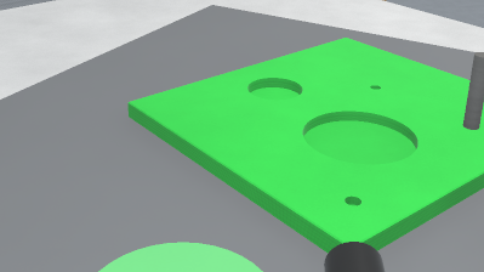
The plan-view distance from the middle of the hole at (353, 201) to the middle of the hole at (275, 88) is 105 millimeters.
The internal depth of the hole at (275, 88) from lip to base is 6 millimeters.
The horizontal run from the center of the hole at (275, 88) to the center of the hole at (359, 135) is 61 millimeters.
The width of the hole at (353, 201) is 6 millimeters.
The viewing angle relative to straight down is 62°.
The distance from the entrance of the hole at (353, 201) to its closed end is 3 millimeters.
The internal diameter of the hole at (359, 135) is 50 millimeters.
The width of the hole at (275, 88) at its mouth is 28 millimeters.
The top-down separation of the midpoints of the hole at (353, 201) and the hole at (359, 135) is 53 millimeters.
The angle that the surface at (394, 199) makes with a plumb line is 90°.
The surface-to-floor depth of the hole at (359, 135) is 5 millimeters.
